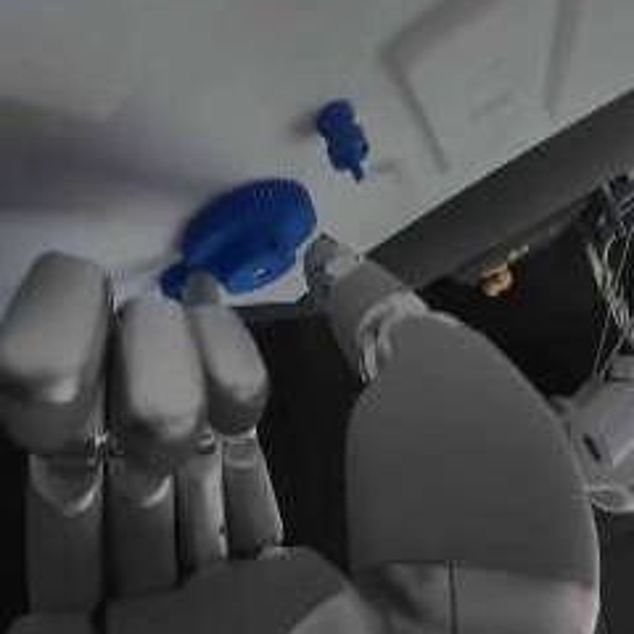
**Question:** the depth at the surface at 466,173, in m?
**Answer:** Estimated at 0.205 meters.

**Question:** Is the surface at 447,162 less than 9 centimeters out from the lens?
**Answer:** no

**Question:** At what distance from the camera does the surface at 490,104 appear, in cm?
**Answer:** I'd estimate 13.3 centimeters.

